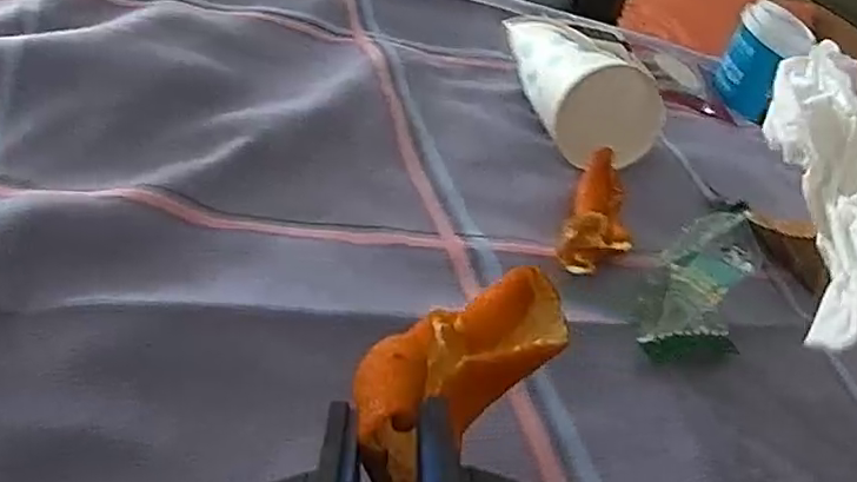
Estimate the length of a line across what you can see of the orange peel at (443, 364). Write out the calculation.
Real span ≈ 2.2 cm
Opposite edges: (407, 327), (488, 410)
Apparent span = √((488 - 407)² + (410 - 327)²) = 116 px
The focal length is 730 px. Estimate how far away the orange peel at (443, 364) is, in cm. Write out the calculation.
Depth = focal length × real span / apparent span = 730 × 2.2 / 116 = 13.8 cm
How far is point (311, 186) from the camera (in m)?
0.242
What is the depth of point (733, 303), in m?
0.276
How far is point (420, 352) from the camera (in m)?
0.130
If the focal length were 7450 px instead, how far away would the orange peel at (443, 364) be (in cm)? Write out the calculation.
Depth = focal length × real span / apparent span = 7450 × 2.2 / 116 = 141.3 cm
